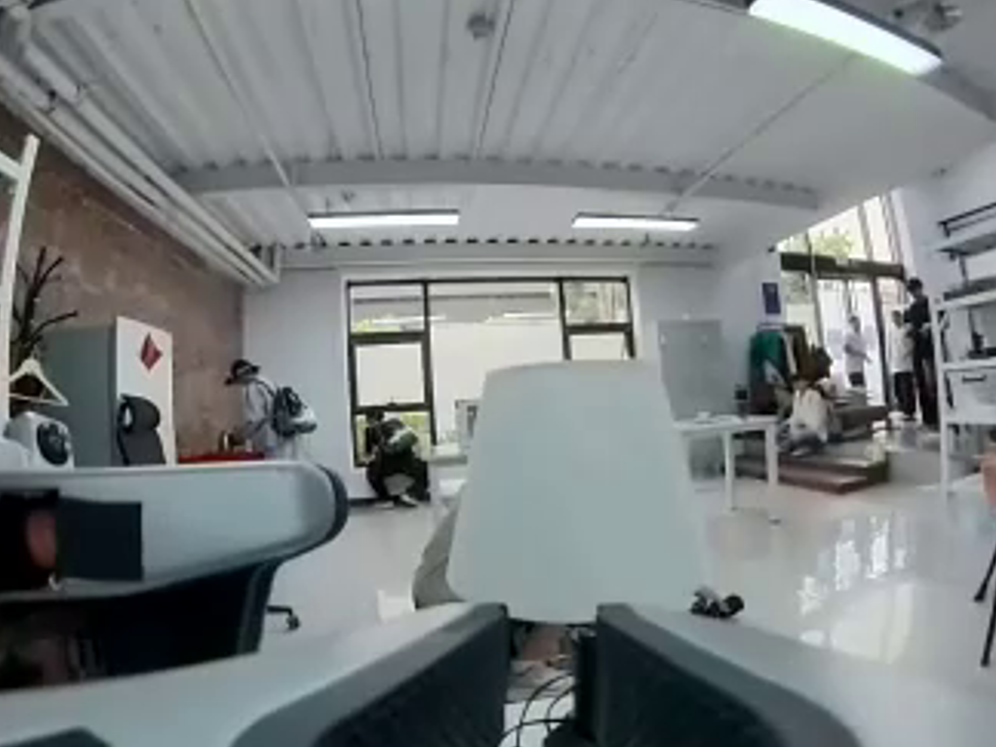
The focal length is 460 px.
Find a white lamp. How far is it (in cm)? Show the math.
Pixel: (579, 521)
Endpoints: (577, 364), (577, 622)
Apparent size = 622 - 364 = 258 px
True size ≈ 17.0 cm
Distance from the camera = focal length · true size / apparent size = 460 · 17.0 / 258 = 30.3 cm
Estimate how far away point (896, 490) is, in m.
3.302
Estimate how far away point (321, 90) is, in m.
2.389
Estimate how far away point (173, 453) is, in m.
2.183
